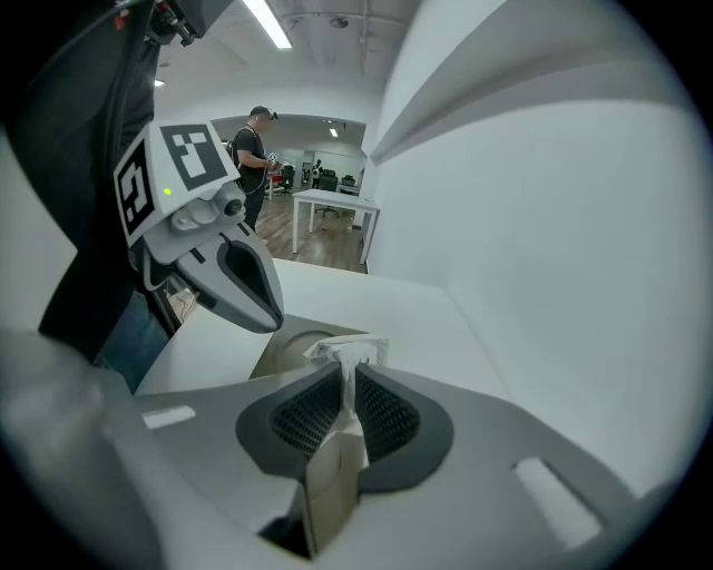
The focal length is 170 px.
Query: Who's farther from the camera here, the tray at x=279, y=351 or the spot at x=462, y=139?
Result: The spot at x=462, y=139, by depth.
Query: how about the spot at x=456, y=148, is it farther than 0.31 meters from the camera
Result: Yes.
